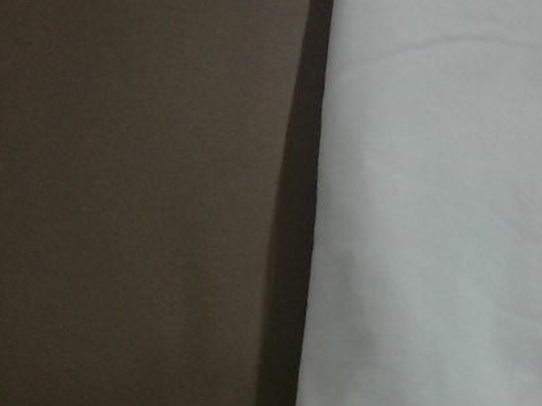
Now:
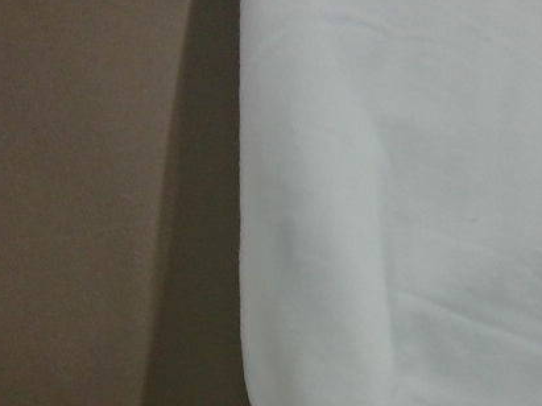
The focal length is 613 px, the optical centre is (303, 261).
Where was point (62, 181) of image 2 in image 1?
[182, 196]
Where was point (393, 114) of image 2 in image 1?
[512, 127]
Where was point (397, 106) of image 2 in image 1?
[515, 118]
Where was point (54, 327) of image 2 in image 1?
[175, 348]
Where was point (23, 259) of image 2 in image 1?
[144, 277]
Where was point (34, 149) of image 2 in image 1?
[155, 163]
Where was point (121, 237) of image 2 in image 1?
[240, 255]
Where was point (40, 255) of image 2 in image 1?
[161, 273]
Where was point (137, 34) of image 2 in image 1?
[255, 44]
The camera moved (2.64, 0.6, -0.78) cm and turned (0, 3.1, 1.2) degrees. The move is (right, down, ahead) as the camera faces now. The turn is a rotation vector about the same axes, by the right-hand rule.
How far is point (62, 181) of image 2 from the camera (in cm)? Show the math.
Same point in image 1: (182, 196)
Lens distortion: small
Corrected for the turn = (182, 196) rotated by (0, -3.1, -1.2) degrees = (146, 198)
Shift in x = 146 − 62 = 84 px
Pixels from centre = 146 − 303 = -157 px
Depth = (focal length × move right − pixels from centre × move ahead) / shift = (613 × 2.64 − (-157) × (-0.78)) / 84 = (1618.32 − 122.46) / 84 = 1495.86 / 84 = 17.8 cm
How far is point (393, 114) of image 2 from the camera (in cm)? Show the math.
Same point in image 1: (512, 127)
Lens distortion: small
Corrected for the turn = (512, 127) rotated by (0, -3.1, -1.2) degrees = (473, 125)
Shift in x = 473 − 393 = 80 px
Pixels from centre = 473 − 303 = 170 px
Depth = (focal length × move right − pixels from centre × move ahead) / shift = (613 × 2.64 − 170 × (-0.78)) / 80 = (1618.32 − (-132.6)) / 80 = 1750.92 / 80 = 21.9 cm
